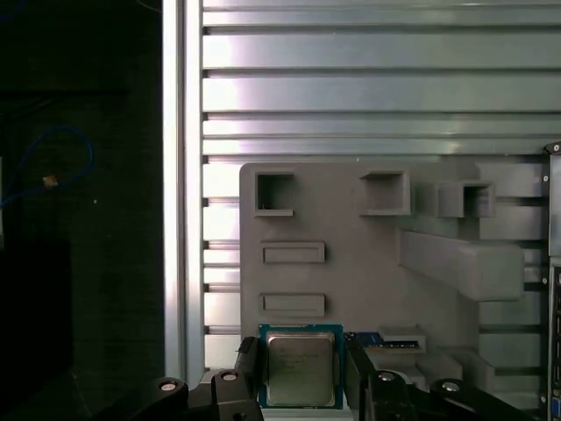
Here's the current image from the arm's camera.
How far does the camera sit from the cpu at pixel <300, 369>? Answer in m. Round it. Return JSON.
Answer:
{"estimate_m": 0.15}
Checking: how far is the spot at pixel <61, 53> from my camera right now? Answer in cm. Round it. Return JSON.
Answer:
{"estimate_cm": 117}
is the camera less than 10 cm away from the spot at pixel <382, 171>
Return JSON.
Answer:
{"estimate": false}
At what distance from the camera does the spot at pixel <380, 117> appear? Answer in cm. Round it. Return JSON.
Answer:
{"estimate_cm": 32}
